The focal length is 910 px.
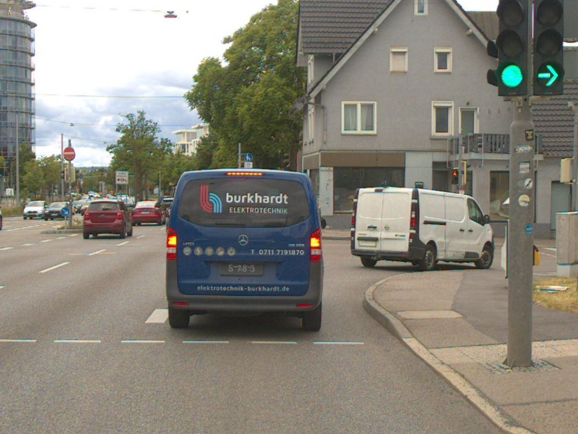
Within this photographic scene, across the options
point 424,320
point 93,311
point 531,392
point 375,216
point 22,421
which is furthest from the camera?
point 375,216

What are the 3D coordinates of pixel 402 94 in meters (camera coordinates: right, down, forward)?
(5.48, -5.62, 43.81)

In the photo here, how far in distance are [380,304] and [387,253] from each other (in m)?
9.00

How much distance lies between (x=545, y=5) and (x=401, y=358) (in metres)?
3.53

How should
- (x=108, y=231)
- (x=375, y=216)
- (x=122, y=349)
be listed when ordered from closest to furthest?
1. (x=122, y=349)
2. (x=375, y=216)
3. (x=108, y=231)

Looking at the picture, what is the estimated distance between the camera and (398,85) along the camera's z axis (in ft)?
144

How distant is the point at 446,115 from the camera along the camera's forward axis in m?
44.2

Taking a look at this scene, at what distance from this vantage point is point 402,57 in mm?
43774

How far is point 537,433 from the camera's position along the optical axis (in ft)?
20.0

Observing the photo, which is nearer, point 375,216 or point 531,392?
point 531,392

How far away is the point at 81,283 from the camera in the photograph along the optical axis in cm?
1676

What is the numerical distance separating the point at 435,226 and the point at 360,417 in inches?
635

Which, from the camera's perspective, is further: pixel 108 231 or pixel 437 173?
pixel 437 173

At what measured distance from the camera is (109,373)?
810 cm

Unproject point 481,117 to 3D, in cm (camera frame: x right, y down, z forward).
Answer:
(930, -457, 4407)

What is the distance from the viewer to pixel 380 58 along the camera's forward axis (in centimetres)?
4367

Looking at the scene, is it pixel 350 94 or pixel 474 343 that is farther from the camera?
pixel 350 94

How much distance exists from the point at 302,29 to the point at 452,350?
138ft

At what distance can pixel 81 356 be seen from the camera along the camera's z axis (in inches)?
359

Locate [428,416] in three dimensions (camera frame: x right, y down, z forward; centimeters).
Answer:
(104, 141, 681)

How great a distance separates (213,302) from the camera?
988 cm

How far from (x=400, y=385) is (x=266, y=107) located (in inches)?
1987

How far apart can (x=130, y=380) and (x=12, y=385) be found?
3.28ft
